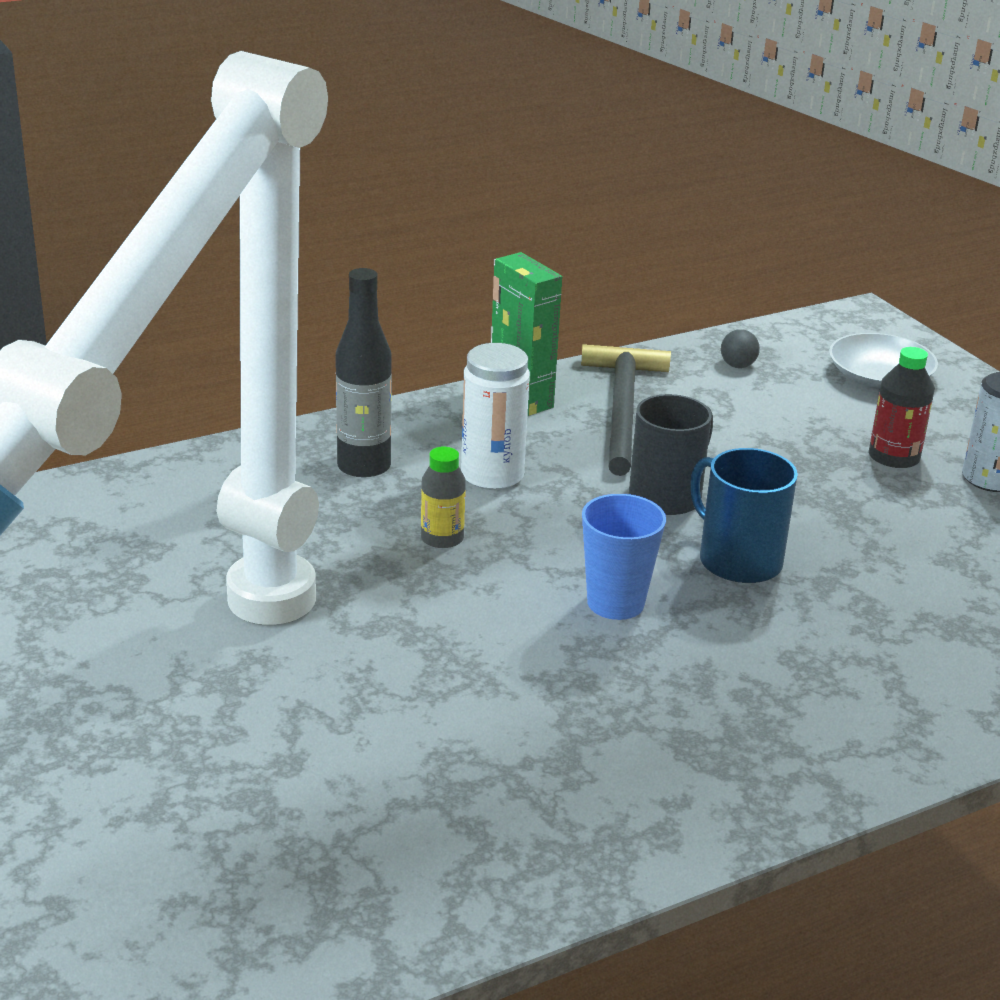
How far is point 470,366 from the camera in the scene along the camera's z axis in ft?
5.736

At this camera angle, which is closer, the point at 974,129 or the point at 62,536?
the point at 62,536

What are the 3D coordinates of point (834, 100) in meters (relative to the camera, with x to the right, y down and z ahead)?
(0.985, -1.176, 4.864)

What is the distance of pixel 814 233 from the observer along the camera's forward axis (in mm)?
4185

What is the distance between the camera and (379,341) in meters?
1.755

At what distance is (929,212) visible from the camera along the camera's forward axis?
433.6 cm

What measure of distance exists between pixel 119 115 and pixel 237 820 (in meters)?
3.731

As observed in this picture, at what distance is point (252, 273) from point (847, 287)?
271.3 cm

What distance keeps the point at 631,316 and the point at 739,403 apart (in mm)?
1754

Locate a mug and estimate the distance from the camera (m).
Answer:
(669, 450), 1.742 m

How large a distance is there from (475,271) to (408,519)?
222.3 centimetres

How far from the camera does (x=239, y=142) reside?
51.55 inches

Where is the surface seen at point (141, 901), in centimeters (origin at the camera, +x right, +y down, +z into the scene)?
(-27.8, 31.1, 128.0)

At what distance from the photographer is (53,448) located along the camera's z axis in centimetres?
116.9

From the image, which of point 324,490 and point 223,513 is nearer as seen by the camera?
point 223,513

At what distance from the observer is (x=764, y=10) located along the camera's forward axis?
496.3 centimetres

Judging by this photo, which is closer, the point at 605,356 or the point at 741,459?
the point at 741,459

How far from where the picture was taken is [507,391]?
1744 millimetres
